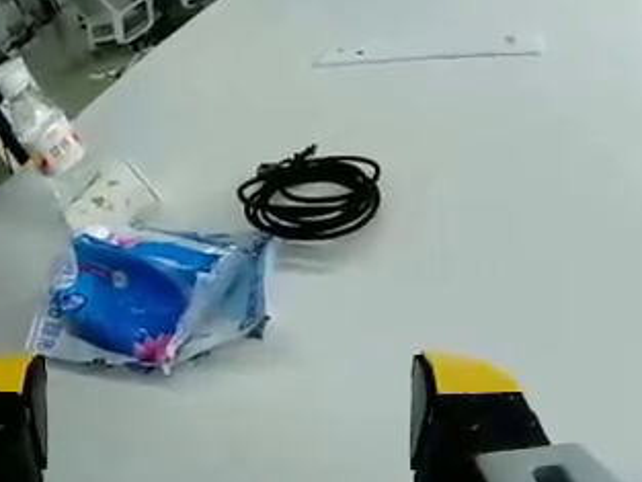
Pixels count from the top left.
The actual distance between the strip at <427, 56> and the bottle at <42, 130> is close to 43.9 centimetres.
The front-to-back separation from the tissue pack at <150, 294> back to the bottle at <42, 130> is 6.1 centimetres.
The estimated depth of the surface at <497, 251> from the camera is 27.6 centimetres.
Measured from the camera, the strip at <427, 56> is 47.6 centimetres away.
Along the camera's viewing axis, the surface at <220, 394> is 25.3 centimetres out.
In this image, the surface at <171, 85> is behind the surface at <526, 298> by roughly 38.5 centimetres.
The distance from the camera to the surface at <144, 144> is 50.8 centimetres.
